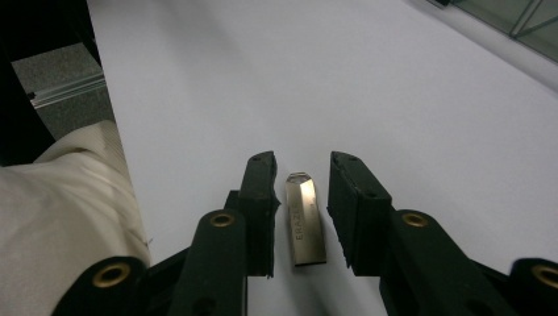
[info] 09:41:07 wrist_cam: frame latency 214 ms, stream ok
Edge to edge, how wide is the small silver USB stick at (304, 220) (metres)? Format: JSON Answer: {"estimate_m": 0.013}
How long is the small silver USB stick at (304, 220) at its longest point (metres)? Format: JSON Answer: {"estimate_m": 0.037}
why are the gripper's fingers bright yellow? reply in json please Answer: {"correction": "the gripper's fingers are black, not bright yellow"}
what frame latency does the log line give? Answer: 214 ms
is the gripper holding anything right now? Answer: it doesn't look like it's holding anything, as the jaws are open on either side of a small silver usb stick.
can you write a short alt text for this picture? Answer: a black robot gripper is open over a white table, with a person's light-coloured clothing at the left edge.
